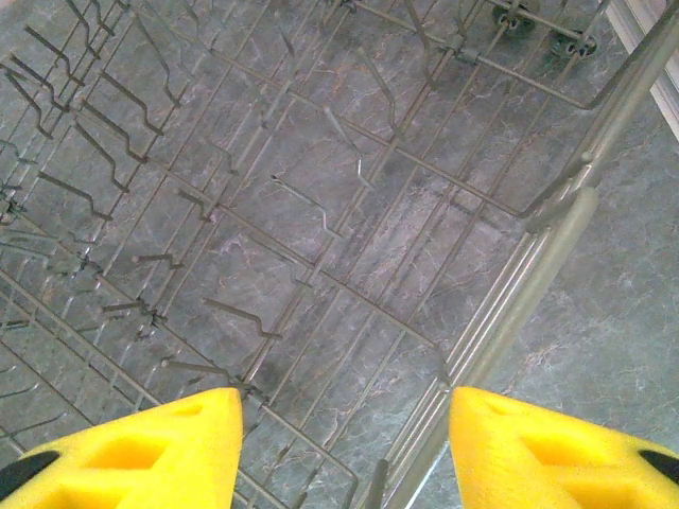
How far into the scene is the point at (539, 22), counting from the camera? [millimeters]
321 mm.

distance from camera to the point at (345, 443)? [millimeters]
327 mm.

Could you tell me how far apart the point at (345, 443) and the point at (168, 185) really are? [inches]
11 in.

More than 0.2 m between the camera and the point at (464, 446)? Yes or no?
No.

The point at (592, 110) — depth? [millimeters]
315 mm.

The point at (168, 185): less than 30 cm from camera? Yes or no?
No.

